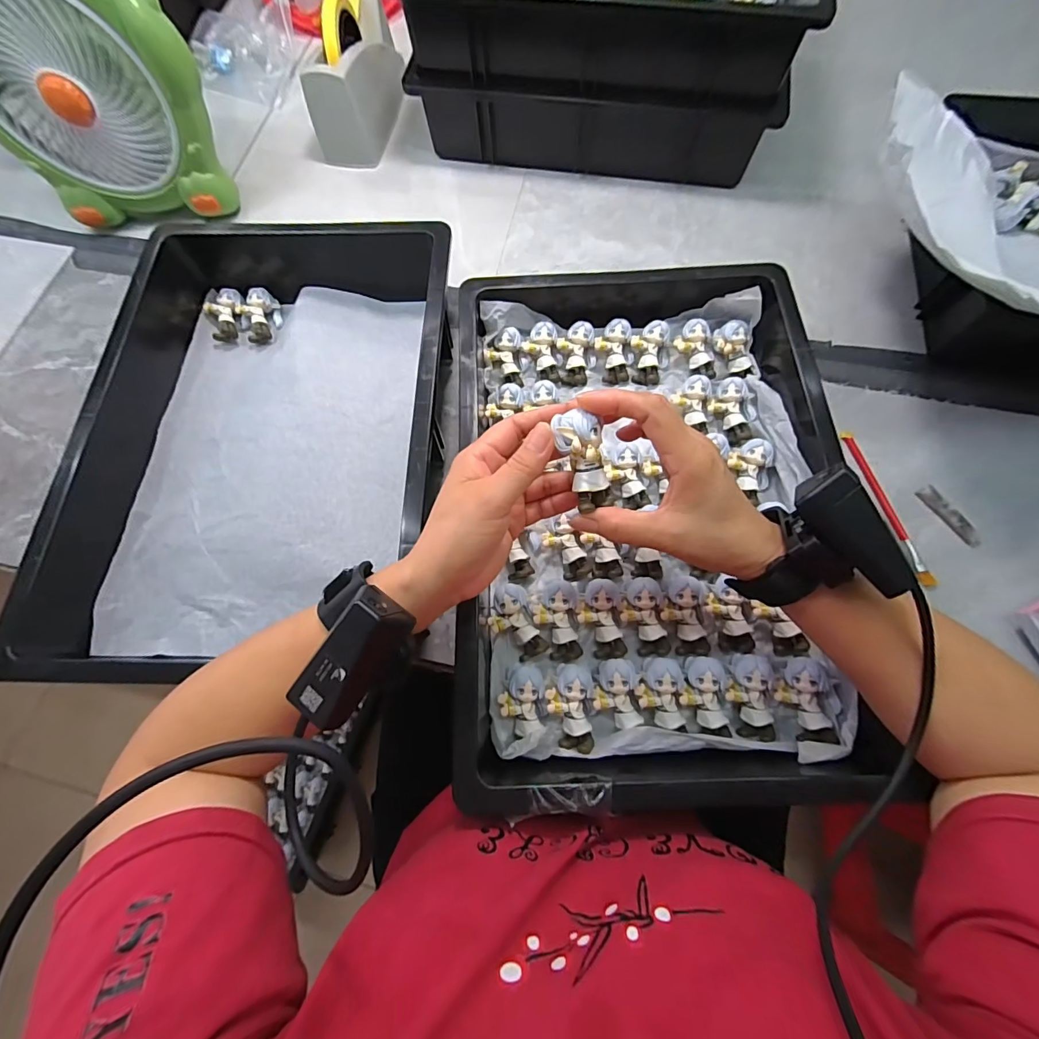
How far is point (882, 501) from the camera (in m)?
0.440
